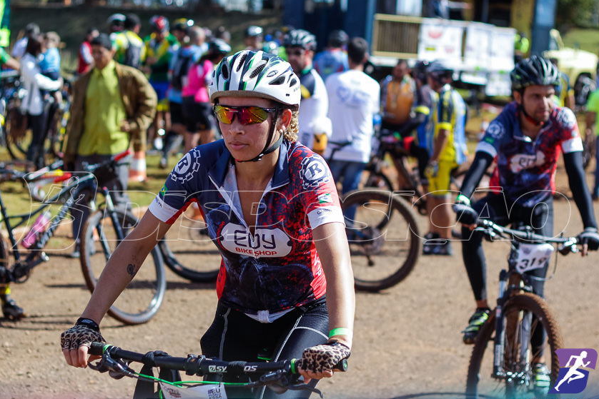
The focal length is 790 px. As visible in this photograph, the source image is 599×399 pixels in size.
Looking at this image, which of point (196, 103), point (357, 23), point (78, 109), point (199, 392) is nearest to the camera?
point (199, 392)

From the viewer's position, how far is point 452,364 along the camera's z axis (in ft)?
20.3

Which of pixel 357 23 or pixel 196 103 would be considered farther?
pixel 357 23

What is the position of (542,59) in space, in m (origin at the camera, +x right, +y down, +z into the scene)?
(1.62, -0.93, 5.23)

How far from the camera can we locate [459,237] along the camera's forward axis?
1022cm

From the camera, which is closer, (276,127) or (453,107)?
(276,127)

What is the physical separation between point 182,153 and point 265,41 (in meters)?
3.64

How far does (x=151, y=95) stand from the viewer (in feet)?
27.3

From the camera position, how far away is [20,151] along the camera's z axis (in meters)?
13.9

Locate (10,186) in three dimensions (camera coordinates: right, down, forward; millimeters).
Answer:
(-4205, -187, 11353)

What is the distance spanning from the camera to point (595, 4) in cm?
3477

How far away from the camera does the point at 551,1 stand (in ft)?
81.8

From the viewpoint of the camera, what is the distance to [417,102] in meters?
11.8

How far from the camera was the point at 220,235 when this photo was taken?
3287 mm

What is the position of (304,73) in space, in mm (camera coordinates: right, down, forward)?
(49, -1328, 8228)

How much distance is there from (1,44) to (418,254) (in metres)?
9.98

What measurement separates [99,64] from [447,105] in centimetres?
414

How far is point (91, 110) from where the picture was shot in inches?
321

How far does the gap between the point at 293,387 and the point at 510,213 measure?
10.6ft

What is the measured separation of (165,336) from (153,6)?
29.2 m

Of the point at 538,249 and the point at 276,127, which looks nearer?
the point at 276,127

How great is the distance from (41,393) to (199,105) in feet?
22.9

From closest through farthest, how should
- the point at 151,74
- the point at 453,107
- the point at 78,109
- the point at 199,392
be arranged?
the point at 199,392
the point at 78,109
the point at 453,107
the point at 151,74
